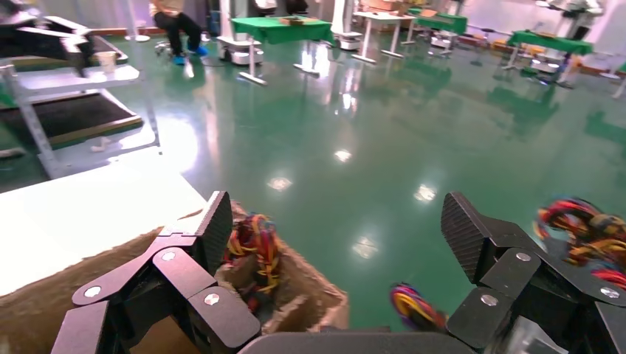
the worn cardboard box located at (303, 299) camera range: 16 inches.
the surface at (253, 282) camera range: 17 inches.
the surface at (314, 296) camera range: 16 inches.
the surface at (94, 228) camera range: 32 inches.
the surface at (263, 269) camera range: 17 inches.
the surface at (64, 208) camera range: 34 inches.
